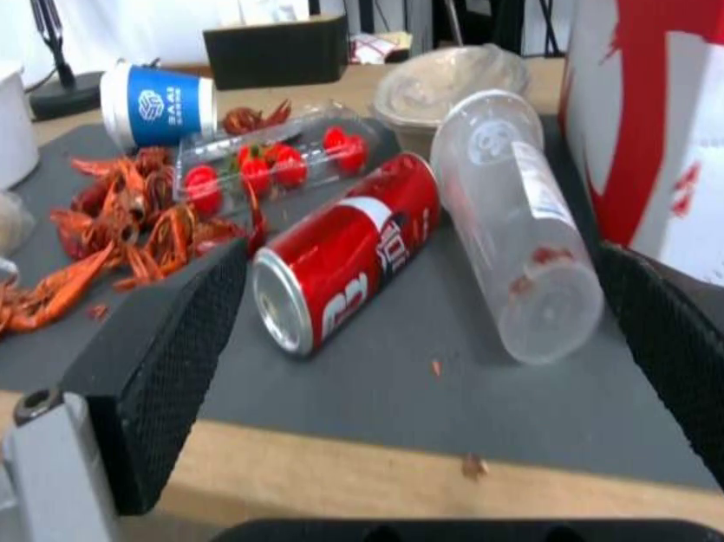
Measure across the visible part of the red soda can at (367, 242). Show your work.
Actual size ≈ 12.5 cm
Edge pixels: (262, 317), (437, 193)
Size in the image = √((437 - 262)² + (317 - 193)²) = 214 px
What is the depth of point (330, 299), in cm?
21.9
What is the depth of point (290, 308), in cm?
21.4
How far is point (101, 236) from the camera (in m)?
0.285
